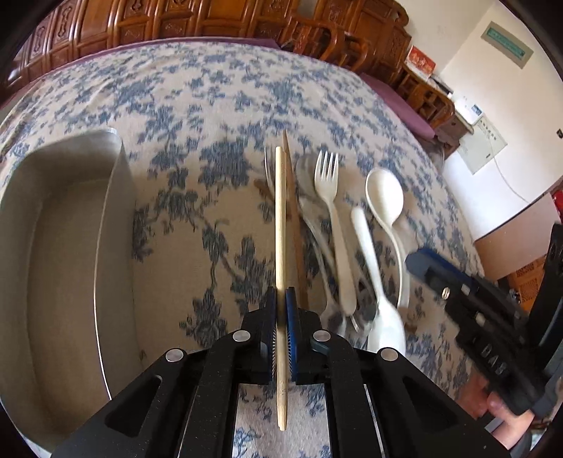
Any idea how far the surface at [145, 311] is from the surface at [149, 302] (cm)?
~0.7 cm
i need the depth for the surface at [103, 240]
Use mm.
~79 mm
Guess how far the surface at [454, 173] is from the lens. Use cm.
~126.8 cm
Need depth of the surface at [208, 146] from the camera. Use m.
~0.189 m
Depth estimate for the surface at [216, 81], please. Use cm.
~25.1 cm
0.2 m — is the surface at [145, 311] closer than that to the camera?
Yes
